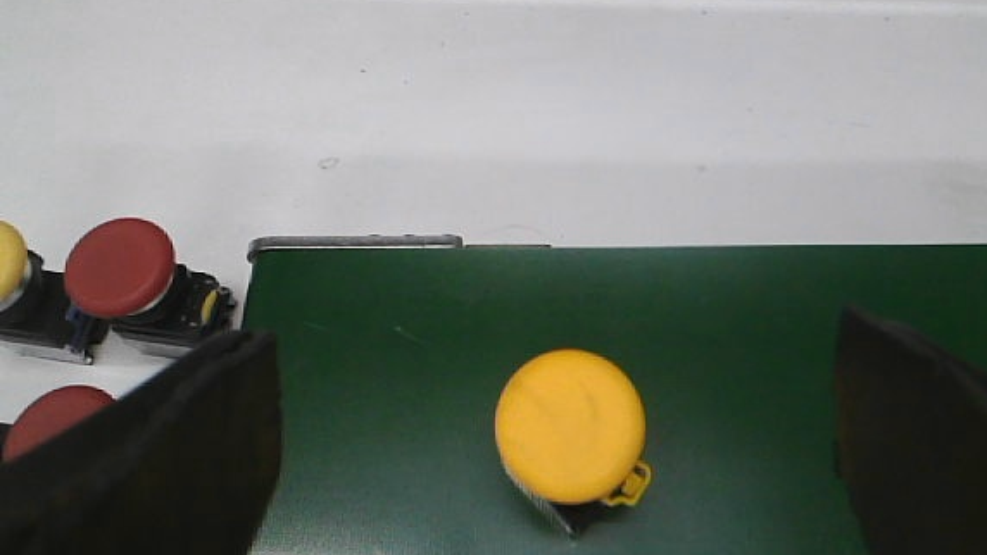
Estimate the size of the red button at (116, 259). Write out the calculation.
Real span ~ 3.6 cm
Edges: (104, 223), (134, 313)
Span in the image = sqrt((134 - 104)**2 + (313 - 223)**2) = 95 px
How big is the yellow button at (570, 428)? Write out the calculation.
Real span ~ 4.2 cm
Edges: (570, 350), (570, 502)
Span in the image = 502 - 350 = 152 px
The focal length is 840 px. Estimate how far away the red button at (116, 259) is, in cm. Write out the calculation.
Distance = focal length * real span / span in the image = 840 * 3.6 / 95 = 31.8 cm
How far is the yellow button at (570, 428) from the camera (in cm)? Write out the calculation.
Distance = focal length * real span / span in the image = 840 * 4.2 / 152 = 23.2 cm
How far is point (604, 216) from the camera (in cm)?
39.4
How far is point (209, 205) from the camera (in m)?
0.395
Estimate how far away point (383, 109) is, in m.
0.421
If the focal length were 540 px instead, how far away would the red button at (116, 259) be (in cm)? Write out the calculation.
Distance = focal length * real span / span in the image = 540 * 3.6 / 95 = 20.5 cm
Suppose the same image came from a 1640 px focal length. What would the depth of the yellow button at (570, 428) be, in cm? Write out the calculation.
Distance = focal length * real span / span in the image = 1640 * 4.2 / 152 = 45.3 cm
